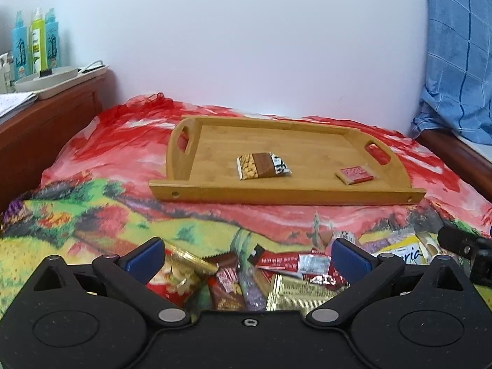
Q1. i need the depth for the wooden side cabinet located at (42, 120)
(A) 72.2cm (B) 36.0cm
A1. B

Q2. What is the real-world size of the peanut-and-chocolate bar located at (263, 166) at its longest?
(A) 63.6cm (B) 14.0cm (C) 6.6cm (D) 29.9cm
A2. C

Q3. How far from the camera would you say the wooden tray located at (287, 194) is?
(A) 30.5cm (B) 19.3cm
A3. A

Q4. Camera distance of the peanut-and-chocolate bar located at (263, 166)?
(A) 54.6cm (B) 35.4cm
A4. B

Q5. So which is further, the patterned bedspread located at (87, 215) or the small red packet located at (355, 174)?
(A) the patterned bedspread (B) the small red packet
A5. B

